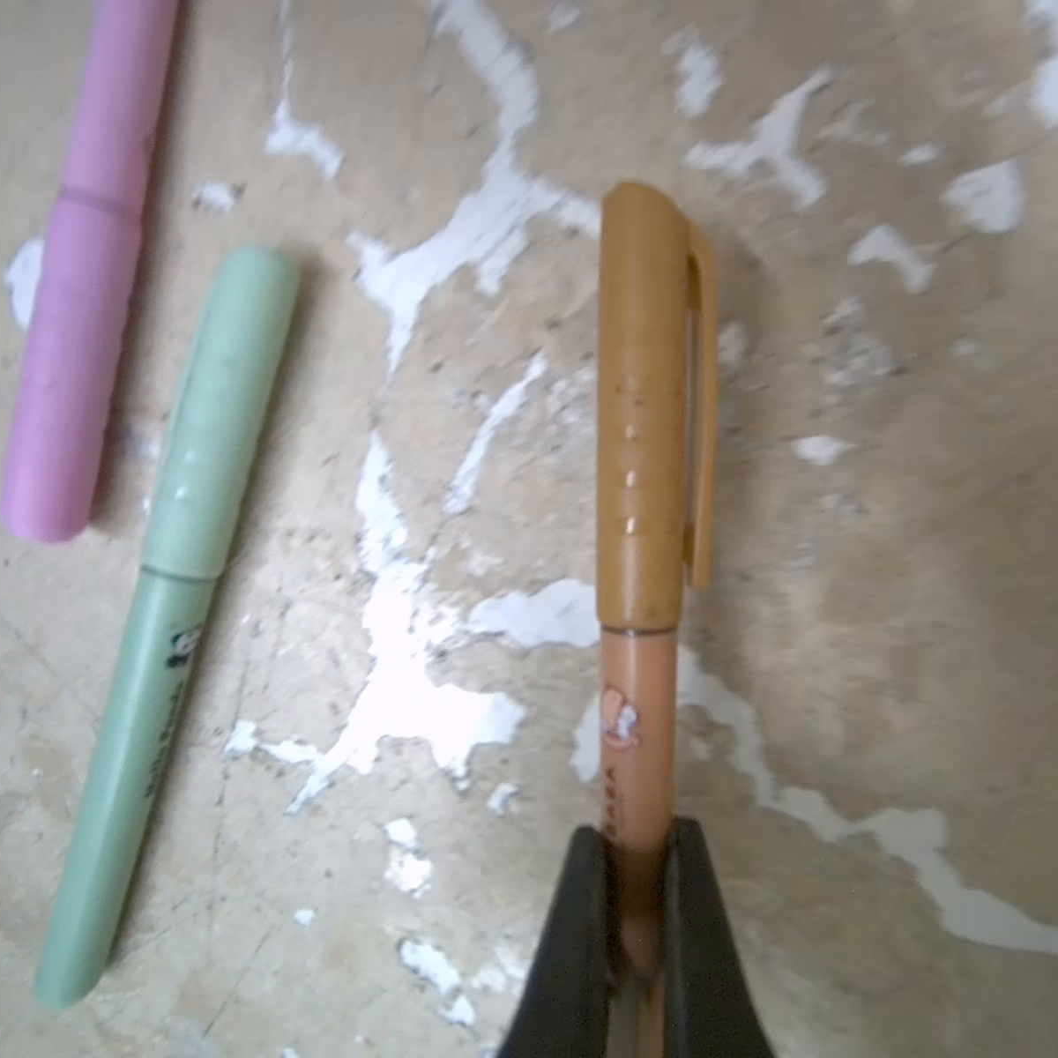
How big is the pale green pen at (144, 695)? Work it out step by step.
Real size ≈ 13.7 cm
Endpoints: (61, 1008), (263, 248)
Apparent size = √((263 - 61)² + (1008 - 248)²) = 786 px
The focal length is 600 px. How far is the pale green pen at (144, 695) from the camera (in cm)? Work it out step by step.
Depth = focal length · real size / apparent size = 600 · 13.7 / 786 = 10.5 cm
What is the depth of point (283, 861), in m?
0.118
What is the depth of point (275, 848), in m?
0.118
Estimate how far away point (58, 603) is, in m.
0.118
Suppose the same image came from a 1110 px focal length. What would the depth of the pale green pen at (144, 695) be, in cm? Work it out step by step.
Depth = focal length · real size / apparent size = 1110 · 13.7 / 786 = 19.3 cm
